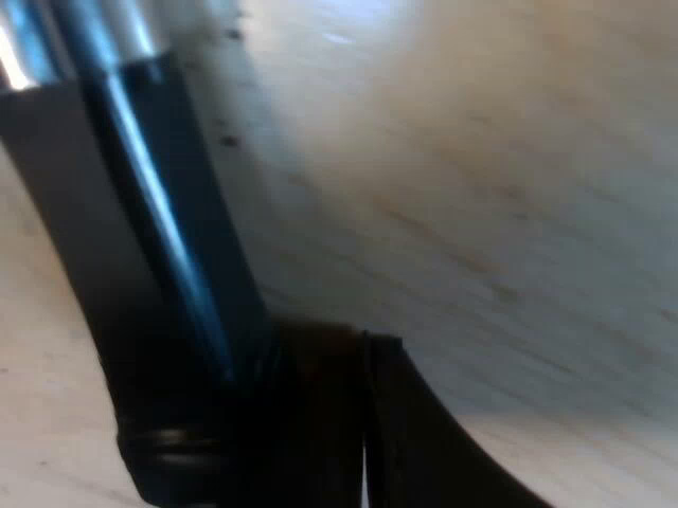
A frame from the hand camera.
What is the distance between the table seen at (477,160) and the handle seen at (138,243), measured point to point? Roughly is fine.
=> 2 inches
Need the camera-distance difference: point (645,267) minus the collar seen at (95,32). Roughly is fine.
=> 1 inch
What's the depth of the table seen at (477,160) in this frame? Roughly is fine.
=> 4 inches
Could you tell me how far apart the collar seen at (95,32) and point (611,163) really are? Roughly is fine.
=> 3 inches
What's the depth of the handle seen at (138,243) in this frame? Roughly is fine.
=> 3 inches
